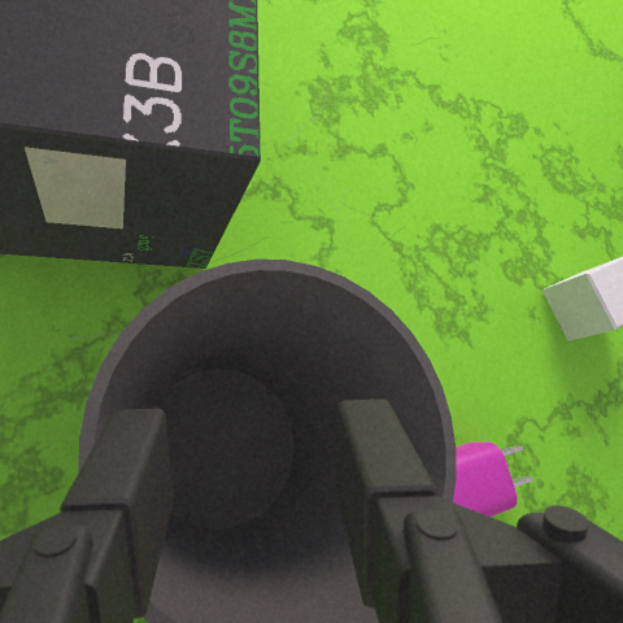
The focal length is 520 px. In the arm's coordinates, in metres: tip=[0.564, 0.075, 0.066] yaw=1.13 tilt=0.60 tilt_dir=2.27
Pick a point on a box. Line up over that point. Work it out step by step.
Box: pixel (73, 121)
Where the gripper would land if it went straight down: (185, 451)
Offset right in the picture ~ -0.037 m
Offset up in the picture ~ 0.078 m
Picture right, in the arm's axes = (cos(yaw), sin(yaw)) = (cos(1.13), sin(1.13)) = (0.427, 0.904)
Picture up, in the arm's axes = (-sin(yaw), cos(yaw)) = (-0.904, 0.427)
Move = offset right * picture right + offset up * picture up = -0.037 * (0.427, 0.904) + 0.078 * (-0.904, 0.427) = (-0.086, 0.000) m
Goal = tip + move = (0.564, 0.075) + (-0.086, 0.000) = (0.478, 0.075) m
Length of the move = sqrt((-0.086)**2 + 0.000**2) = 0.086 m
Already lined up (within 0.02 m)? 0.086 >= 0.02, so no
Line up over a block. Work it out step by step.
Block: pixel (598, 300)
Where the gripper would land if it went straight down: (185, 451)
Offset right in the picture ~ 0.183 m
Offset up in the picture ~ 0.058 m
Picture right, in the arm's axes = (cos(yaw), sin(yaw)) = (cos(1.13), sin(1.13)) = (0.427, 0.904)
Picture up, in the arm's axes = (-sin(yaw), cos(yaw)) = (-0.904, 0.427)
Move = offset right * picture right + offset up * picture up = 0.183 * (0.427, 0.904) + 0.058 * (-0.904, 0.427) = (0.026, 0.190) m
Goal = tip + move = (0.564, 0.075) + (0.026, 0.190) = (0.590, 0.265) m
Length of the move = sqrt(0.026**2 + 0.190**2) = 0.192 m
Already lined up (within 0.02 m)? 0.192 >= 0.02, so no
